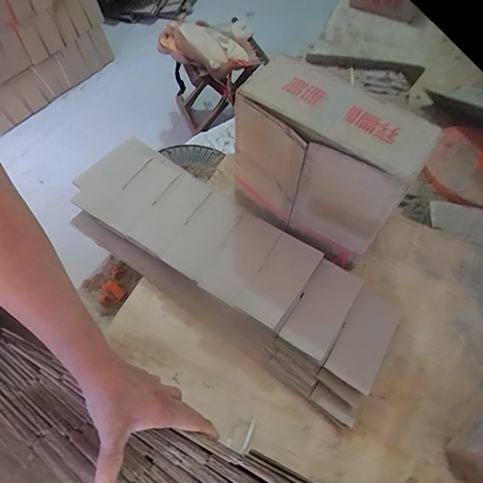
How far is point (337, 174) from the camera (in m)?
0.54
